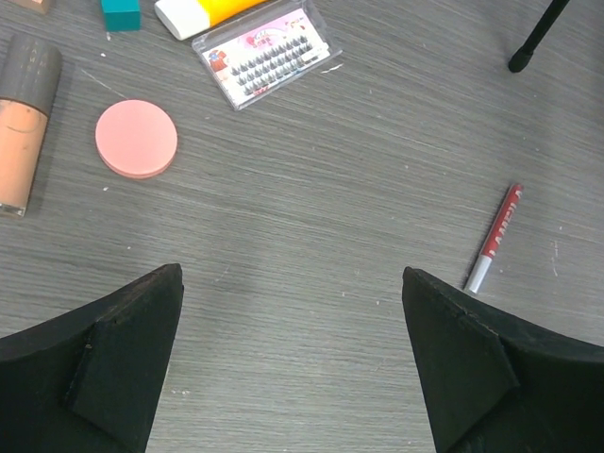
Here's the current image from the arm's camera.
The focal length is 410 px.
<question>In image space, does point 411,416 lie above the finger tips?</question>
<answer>No.</answer>
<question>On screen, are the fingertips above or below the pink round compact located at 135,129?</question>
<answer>In the image, the fingertips are below the pink round compact located at 135,129.</answer>
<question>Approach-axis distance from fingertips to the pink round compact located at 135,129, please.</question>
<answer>About 0.157 metres.</answer>
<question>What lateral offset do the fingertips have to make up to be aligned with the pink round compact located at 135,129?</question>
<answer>Approximately 0.113 metres left.</answer>
